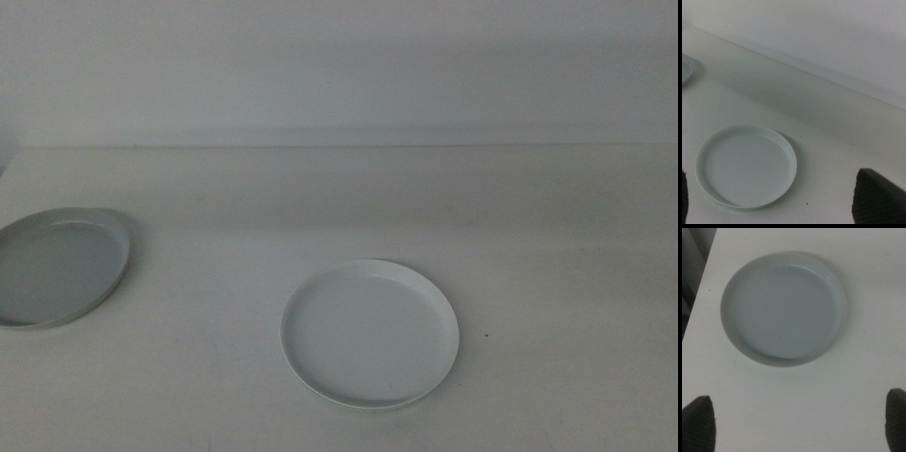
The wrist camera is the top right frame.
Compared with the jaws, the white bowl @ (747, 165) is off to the left.
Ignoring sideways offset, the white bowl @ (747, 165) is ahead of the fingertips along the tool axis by 0.360 meters.
